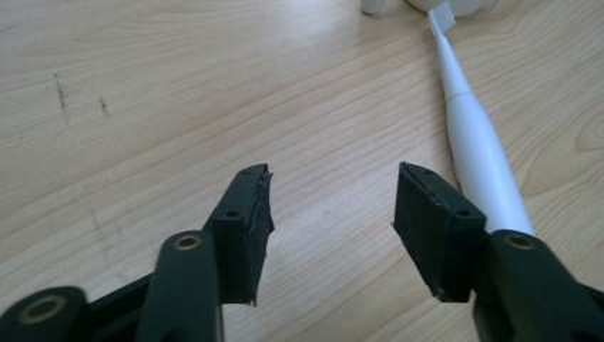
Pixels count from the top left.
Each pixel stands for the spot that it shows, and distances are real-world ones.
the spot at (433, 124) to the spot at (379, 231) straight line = 8 cm
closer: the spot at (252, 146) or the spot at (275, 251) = the spot at (275, 251)
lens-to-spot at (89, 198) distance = 16 cm
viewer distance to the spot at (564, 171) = 18 cm
